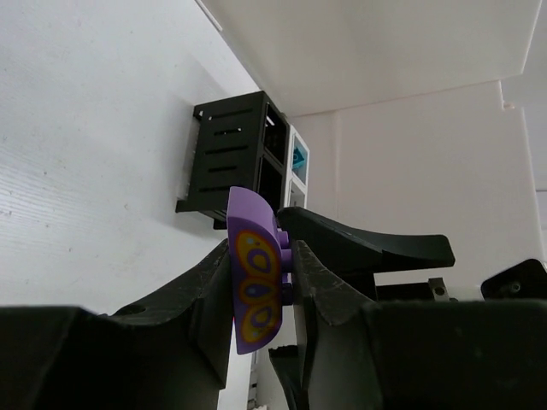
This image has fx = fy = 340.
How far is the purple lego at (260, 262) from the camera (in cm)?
13.5
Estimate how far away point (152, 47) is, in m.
0.476
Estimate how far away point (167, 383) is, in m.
0.061
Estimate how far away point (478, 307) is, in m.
0.034
